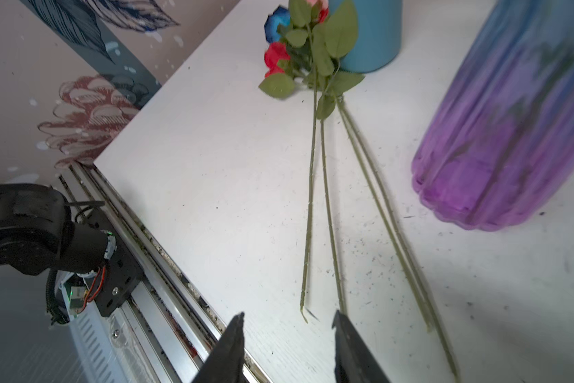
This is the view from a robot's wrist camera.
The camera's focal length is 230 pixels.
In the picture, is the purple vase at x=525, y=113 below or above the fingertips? The purple vase at x=525, y=113 appears above the fingertips in the picture.
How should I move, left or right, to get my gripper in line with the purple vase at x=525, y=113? I'm going with right.
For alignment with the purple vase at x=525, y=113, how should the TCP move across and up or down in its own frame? You'd move 12.8 cm right and 6.9 cm up.
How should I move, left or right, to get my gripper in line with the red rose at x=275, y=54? I'm going with left.
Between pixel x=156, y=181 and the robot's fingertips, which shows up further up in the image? Pixel x=156, y=181 is further up in the image.
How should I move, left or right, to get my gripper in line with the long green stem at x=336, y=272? I'm going with right.
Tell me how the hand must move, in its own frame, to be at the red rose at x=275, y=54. In the end effector's own frame, reaching the red rose at x=275, y=54 takes a move of 1.8 cm left, 11.1 cm up and 38.0 cm forward.
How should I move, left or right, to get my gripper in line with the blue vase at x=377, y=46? I'm going with right.
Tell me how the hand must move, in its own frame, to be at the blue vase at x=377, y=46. Shift 12.7 cm right, 11.6 cm up and 30.7 cm forward.
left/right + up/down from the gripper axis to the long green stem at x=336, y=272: It's 5.2 cm right and 9.0 cm down.
